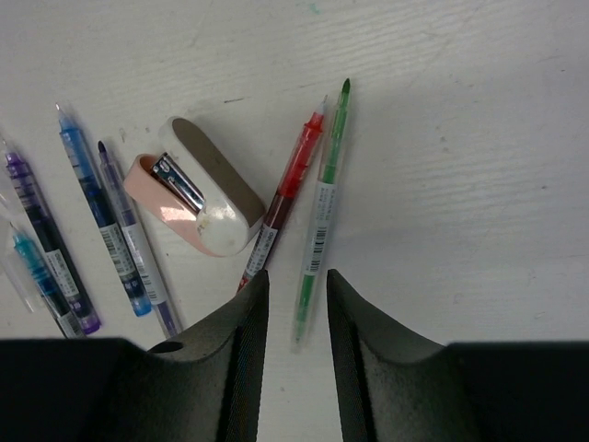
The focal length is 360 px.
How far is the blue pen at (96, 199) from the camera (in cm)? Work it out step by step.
True size ~ 12.3 cm
Edges: (58, 105), (143, 314)
Size in the image = sqrt((143 - 58)**2 + (314 - 105)**2) = 226 px
Depth = focal length * true size / size in the image = 360 * 12.3 / 226 = 19.6 cm
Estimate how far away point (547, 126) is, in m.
0.148
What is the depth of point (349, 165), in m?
0.168
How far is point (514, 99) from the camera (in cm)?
14.7
